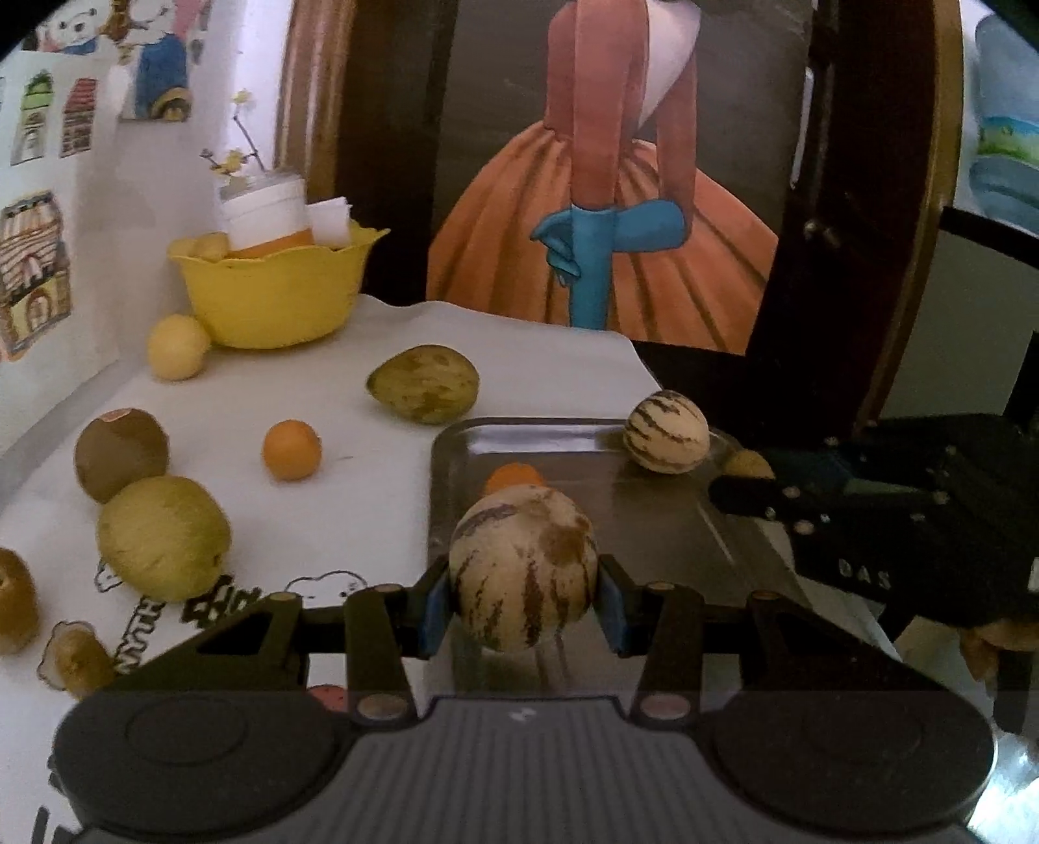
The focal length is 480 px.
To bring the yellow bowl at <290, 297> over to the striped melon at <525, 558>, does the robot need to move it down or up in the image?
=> down
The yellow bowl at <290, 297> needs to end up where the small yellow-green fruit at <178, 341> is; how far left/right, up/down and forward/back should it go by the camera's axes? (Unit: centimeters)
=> left: 8.7; down: 3.7; back: 4.0
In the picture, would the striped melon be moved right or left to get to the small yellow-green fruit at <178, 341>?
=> left
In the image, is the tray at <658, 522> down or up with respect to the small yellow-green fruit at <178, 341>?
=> down
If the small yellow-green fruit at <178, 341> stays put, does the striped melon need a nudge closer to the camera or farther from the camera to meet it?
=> farther
